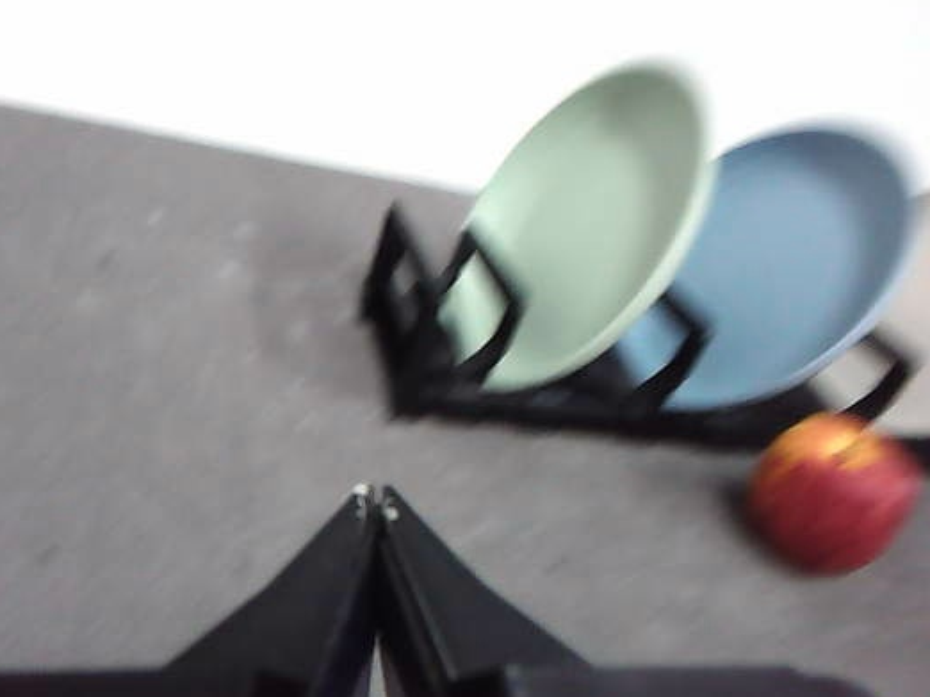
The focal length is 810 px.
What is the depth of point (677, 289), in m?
0.535
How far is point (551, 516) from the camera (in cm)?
40.7
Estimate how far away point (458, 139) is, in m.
0.804
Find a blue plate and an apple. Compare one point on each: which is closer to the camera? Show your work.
Blue plate: pixel (791, 270), depth: about 48.4 cm
Apple: pixel (834, 487), depth: about 39.2 cm
Compare the depths: 39.2 < 48.4
Closer: apple
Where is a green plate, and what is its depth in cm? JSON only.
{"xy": [588, 214], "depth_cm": 49.3}
